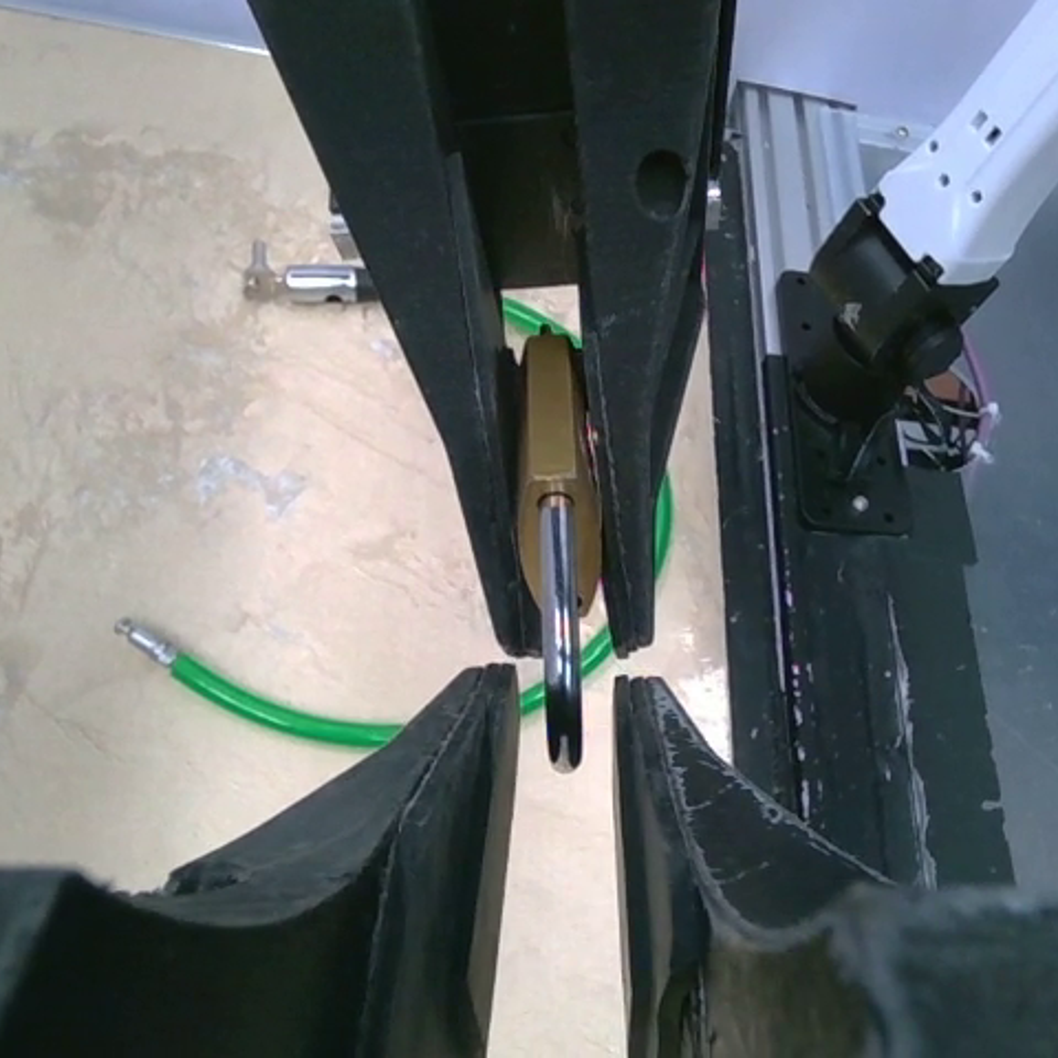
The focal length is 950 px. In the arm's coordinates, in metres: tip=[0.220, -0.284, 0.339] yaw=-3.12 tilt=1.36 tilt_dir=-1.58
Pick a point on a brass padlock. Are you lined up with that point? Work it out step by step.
Brass padlock: at (552, 472)
Spot straight below the gripper: (565, 690)
Error right in the image ≈ -0.005 m
Error up in the image ≈ 0.024 m
Image right, in the arm's axes = (cos(yaw), sin(yaw)) = (cos(-3.12), sin(-3.12)) = (-1.000, -0.022)
Image up, in the arm's axes = (-sin(yaw), cos(yaw)) = (0.022, -1.000)
Move = error right · image right + error up · image up = -0.005 · (-1.000, -0.022) + 0.024 · (0.022, -1.000) = (0.006, -0.024) m
New position = tip + move = (0.220, -0.284) + (0.006, -0.024) = (0.226, -0.308) m
Length of the move = √(0.006² + (-0.024)²) = 0.025 m
Lined up (within 0.02 m)? 0.025 ≥ 0.02, so no
